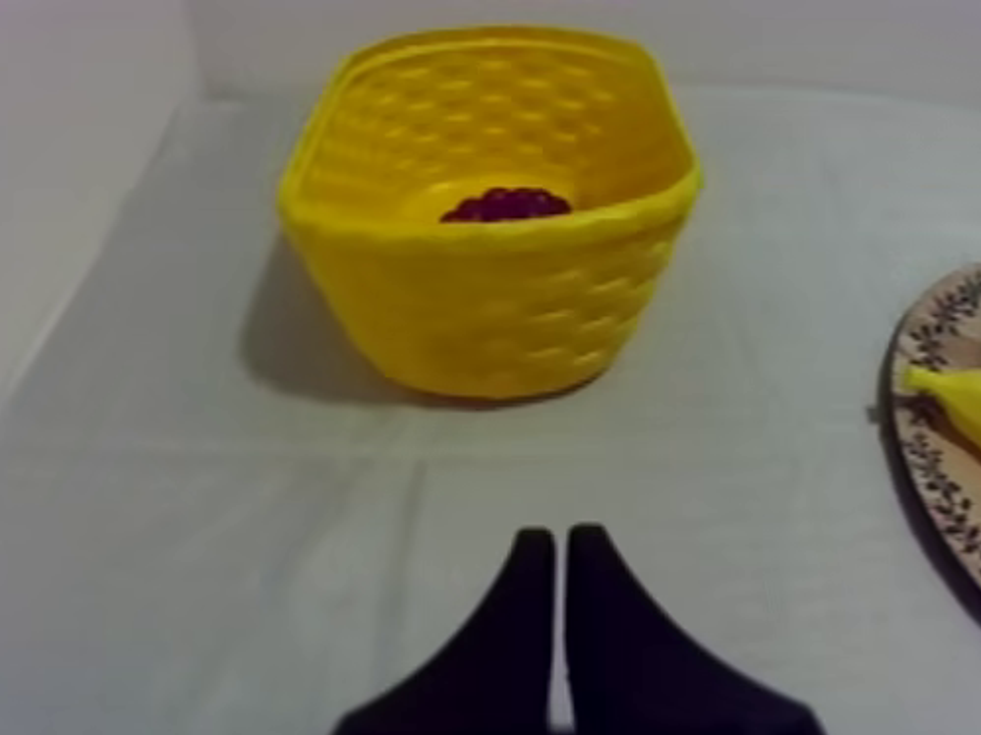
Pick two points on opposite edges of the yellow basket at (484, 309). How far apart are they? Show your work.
Physical size ≈ 17.4 cm
Opposite edges: (282, 213), (687, 213)
Size in pixels = 687 - 282 = 405 px
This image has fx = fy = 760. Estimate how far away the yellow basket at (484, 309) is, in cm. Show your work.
Distance = focal length × physical size / size in pixels = 760 × 17.4 / 405 = 32.7 cm
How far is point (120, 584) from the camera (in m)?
0.308
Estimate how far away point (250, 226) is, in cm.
50.3
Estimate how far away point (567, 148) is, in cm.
49.8
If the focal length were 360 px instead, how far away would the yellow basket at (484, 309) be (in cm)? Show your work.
Distance = focal length × physical size / size in pixels = 360 × 17.4 / 405 = 15.5 cm
